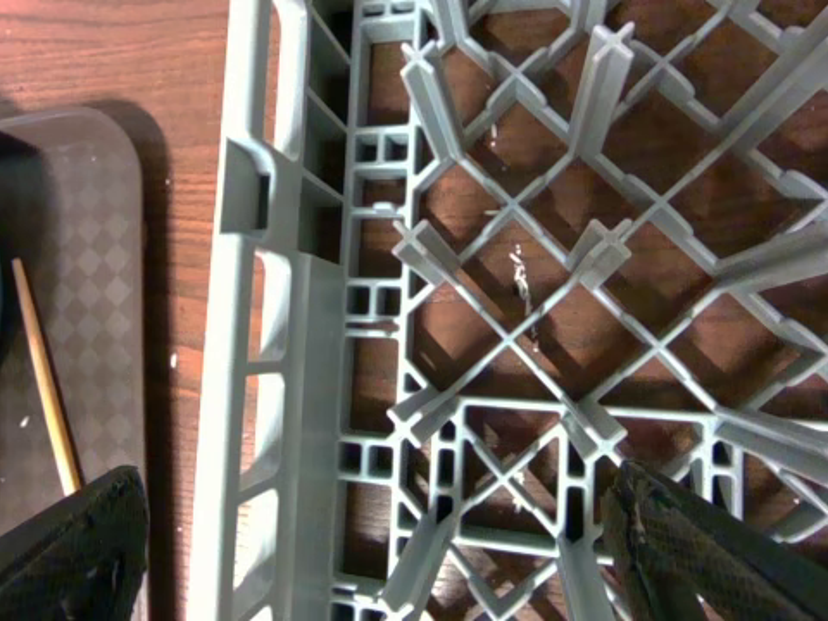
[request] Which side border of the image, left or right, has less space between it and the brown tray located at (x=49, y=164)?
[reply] left
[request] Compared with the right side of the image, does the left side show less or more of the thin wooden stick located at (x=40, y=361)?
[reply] more
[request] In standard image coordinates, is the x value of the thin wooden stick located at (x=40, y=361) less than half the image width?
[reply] yes
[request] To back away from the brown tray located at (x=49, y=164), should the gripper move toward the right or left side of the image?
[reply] right
